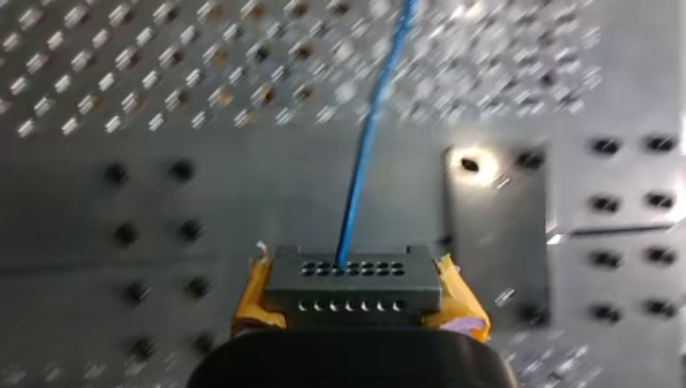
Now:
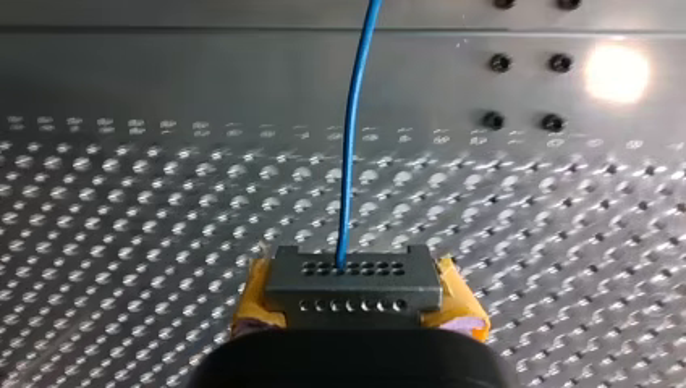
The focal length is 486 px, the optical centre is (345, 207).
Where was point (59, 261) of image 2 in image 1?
out of view
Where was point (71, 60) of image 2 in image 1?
out of view
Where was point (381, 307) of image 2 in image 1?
moved
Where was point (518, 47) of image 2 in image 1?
[146, 280]
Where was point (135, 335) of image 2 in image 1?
out of view
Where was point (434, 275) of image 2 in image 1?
on the gripper
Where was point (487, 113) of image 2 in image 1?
[130, 347]
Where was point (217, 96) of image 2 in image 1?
out of view
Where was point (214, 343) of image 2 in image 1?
out of view
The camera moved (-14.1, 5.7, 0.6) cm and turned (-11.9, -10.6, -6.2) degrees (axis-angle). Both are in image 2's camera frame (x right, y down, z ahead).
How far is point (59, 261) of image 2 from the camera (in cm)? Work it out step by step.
In image 1: out of view, so can't triangulate
Depth ~ 33.6 cm
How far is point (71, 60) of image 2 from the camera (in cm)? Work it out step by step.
In image 1: out of view, so can't triangulate
Depth ~ 28.4 cm
